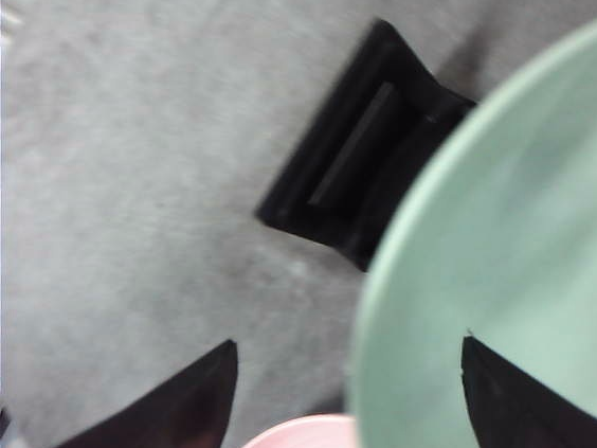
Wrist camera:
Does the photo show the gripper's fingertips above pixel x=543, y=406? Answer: yes
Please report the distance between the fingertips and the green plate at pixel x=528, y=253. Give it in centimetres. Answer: 7.4 centimeters
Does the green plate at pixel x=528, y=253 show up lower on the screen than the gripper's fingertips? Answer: no
